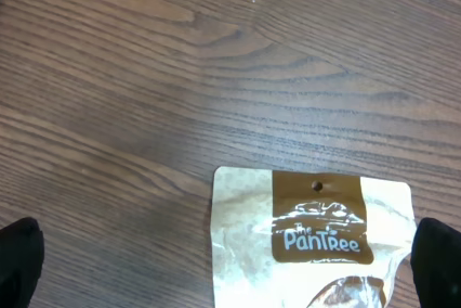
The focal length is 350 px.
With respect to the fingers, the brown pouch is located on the right.
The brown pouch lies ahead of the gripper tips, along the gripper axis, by 114 mm.
